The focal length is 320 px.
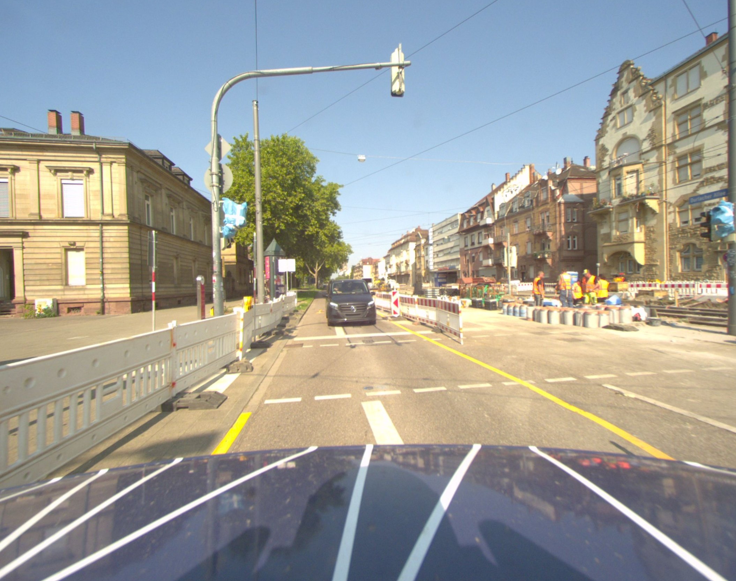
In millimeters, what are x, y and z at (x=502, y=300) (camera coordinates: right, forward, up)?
(7394, 17351, -554)

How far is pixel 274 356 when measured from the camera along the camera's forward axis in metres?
7.83

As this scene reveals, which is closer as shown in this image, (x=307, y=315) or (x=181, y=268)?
(x=307, y=315)

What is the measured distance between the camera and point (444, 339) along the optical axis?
31.3ft

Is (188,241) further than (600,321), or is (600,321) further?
(188,241)

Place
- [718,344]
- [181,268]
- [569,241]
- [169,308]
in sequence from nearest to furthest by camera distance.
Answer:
[718,344] → [169,308] → [181,268] → [569,241]

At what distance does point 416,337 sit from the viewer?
10.1 m

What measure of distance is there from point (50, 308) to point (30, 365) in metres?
14.5

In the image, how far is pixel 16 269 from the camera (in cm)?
1761

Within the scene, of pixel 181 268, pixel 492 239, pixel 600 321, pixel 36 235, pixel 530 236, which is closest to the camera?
pixel 600 321

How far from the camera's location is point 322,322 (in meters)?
14.8

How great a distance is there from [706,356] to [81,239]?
1035 inches

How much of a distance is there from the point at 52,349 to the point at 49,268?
13.2 metres

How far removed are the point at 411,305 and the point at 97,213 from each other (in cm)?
1870

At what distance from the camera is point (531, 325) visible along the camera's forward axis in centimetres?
1150

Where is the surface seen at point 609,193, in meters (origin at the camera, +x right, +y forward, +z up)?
(24.54, 31.83, 9.84)

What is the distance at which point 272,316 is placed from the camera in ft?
35.3

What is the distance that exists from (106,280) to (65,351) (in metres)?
12.2

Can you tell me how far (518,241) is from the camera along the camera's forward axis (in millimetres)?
47855

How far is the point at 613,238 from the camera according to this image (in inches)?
1197

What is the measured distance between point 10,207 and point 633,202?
1762 inches

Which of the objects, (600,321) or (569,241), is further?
(569,241)

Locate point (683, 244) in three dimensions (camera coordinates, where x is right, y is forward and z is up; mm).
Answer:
(25846, 25699, 3720)
